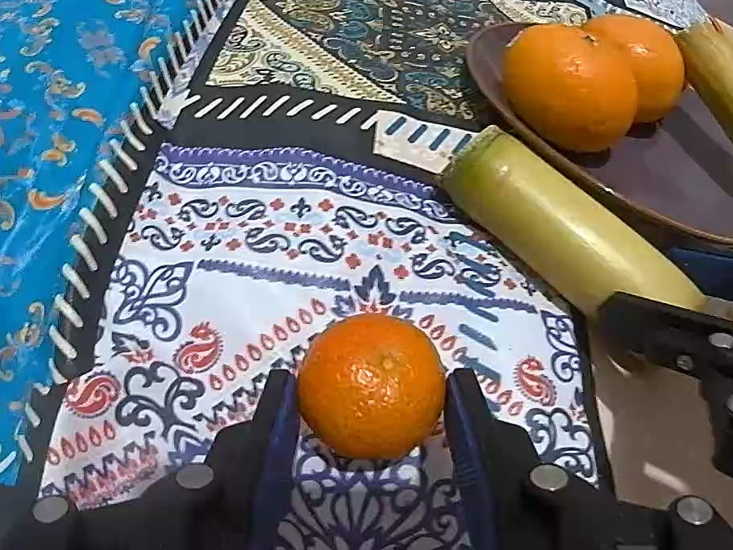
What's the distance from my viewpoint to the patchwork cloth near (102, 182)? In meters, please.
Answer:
That's 0.149 m.
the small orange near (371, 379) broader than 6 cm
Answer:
no
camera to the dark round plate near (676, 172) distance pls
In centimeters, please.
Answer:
About 22.4 cm.
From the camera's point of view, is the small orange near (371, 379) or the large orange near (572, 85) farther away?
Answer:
Farther: the large orange
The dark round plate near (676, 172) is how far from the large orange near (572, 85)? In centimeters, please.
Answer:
Close to 9.5 cm.
